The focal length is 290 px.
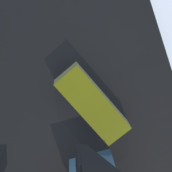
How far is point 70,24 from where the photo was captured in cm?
24.0

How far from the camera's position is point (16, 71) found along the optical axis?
246 mm

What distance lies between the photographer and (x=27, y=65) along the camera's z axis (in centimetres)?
24.6

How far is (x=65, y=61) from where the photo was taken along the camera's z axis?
0.810ft

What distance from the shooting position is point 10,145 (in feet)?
0.861

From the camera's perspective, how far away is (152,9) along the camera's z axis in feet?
0.791
